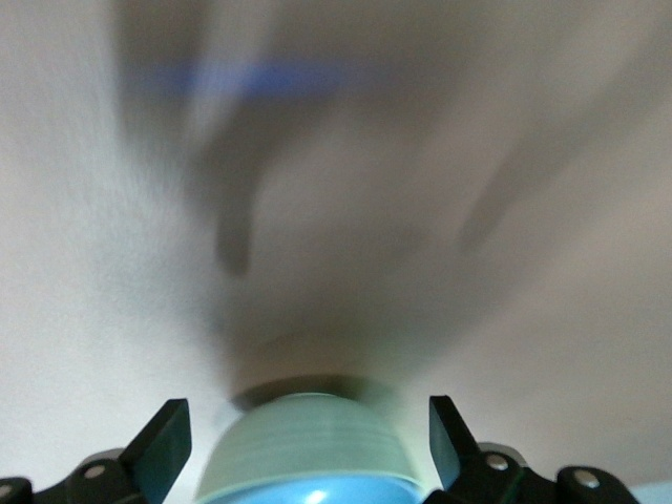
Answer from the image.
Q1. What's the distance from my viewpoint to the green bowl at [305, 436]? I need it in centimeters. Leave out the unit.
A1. 21.6

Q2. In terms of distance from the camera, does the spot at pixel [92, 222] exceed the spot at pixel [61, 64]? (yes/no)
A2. Yes

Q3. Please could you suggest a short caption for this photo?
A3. Pale green rounded object between black gripper fingers

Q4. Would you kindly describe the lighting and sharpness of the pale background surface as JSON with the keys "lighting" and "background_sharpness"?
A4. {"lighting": "uneven, with bright areas and soft dark shadows", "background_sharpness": "soft, with little fine detail"}

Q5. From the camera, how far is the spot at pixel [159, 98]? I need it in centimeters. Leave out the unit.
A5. 11.5

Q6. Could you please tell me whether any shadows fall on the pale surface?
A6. Yes, several soft shadows.

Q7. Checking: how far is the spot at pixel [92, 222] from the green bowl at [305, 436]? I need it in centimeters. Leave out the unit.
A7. 14.8

